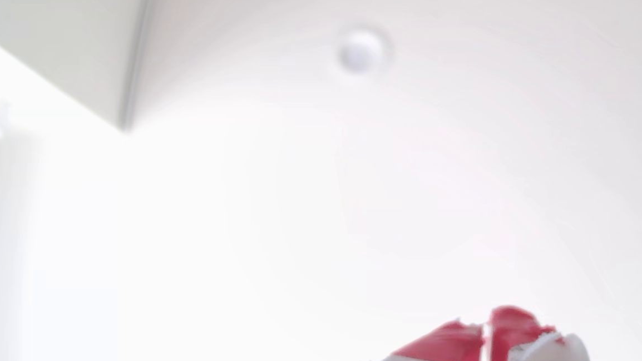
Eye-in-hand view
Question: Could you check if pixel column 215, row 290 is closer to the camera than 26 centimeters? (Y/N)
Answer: N

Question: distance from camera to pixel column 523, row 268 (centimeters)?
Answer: 52.6 centimeters

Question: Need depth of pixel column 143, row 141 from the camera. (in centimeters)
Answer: 62.3 centimeters

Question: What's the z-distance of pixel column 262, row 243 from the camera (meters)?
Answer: 0.577 meters

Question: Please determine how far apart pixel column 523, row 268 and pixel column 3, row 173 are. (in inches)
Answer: 21.9 inches

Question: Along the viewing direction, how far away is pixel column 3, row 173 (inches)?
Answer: 26.9 inches

